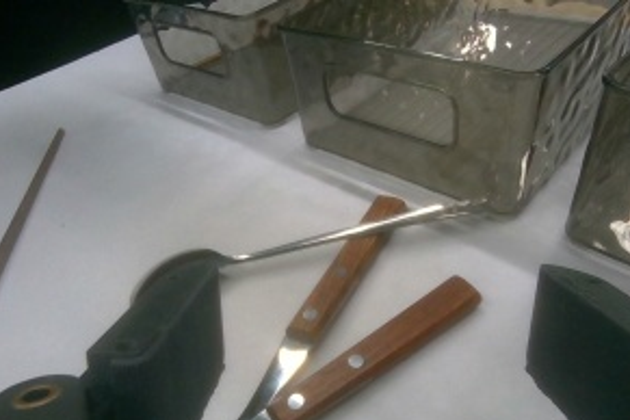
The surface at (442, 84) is 6.6 cm above the table.
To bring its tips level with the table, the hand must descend 8.2 cm.
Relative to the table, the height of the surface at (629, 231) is 2.2 cm.
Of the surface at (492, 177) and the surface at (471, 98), the surface at (492, 177) is lower.
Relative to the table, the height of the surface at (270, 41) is 5.7 cm.
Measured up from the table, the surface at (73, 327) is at 0.0 cm.
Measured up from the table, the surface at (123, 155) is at 0.0 cm.
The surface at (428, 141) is 3.4 cm above the table.
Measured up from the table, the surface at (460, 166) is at 2.5 cm.
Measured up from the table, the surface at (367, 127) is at 3.0 cm.
